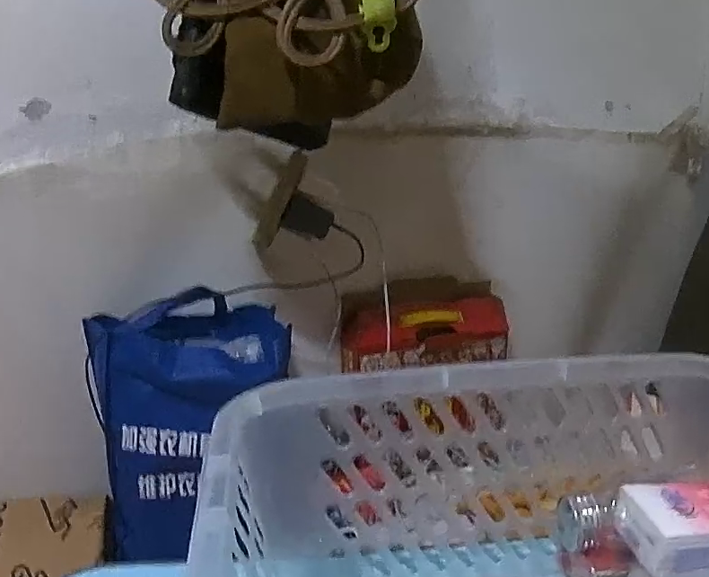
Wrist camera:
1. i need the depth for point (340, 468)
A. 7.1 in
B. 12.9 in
B. 12.9 in
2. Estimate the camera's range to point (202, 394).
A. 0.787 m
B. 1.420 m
A. 0.787 m
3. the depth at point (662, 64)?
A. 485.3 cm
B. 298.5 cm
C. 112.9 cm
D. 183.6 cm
C. 112.9 cm
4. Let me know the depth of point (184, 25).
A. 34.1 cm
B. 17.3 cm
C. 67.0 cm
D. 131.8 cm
C. 67.0 cm
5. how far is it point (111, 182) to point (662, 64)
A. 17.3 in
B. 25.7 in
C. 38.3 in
C. 38.3 in
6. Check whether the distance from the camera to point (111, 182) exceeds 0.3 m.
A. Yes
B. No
A. Yes
